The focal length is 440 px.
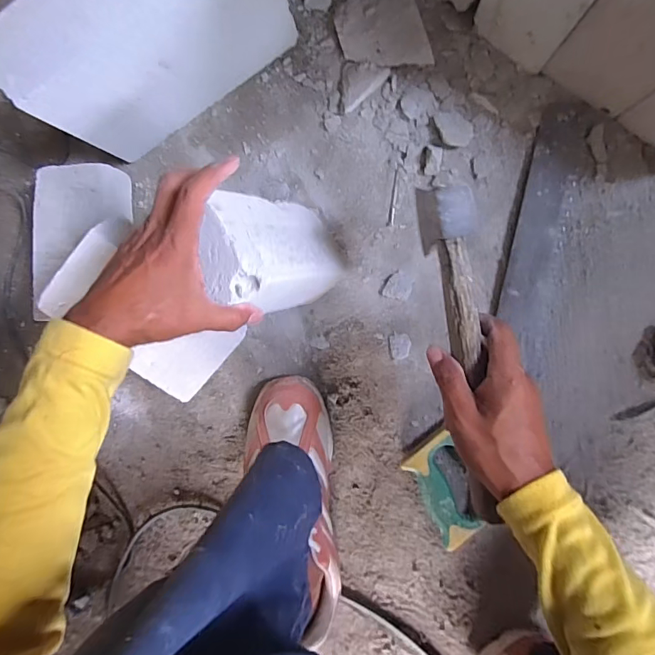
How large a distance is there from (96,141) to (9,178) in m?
0.199

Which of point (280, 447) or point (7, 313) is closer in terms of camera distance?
point (280, 447)

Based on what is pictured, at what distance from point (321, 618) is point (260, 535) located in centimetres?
25.5

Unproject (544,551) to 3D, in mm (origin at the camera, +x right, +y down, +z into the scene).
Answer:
(149, 150, 350)

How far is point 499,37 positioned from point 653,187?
249mm

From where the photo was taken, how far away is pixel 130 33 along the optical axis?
0.389 meters

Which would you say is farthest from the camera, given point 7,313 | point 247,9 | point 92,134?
point 7,313

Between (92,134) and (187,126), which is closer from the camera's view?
(92,134)

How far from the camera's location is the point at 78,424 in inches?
12.38

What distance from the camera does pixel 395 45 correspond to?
49.1 centimetres

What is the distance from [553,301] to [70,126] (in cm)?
59.3

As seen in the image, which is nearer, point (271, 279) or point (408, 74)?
point (271, 279)

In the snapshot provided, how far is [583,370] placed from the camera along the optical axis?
558 mm

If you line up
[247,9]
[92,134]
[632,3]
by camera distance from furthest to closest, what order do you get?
1. [92,134]
2. [247,9]
3. [632,3]

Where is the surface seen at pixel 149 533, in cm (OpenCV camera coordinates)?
(-24.8, 27.2, 64.4)

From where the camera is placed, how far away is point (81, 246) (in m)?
0.426

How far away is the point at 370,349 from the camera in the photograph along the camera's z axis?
22.85 inches

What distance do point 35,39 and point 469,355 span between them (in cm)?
50.7

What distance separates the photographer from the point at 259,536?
1.098 ft

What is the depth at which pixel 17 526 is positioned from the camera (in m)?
0.289

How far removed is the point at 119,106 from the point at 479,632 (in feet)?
2.525

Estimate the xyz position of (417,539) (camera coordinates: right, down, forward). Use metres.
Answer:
(0.108, 0.254, 0.610)

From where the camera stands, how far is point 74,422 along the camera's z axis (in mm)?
312
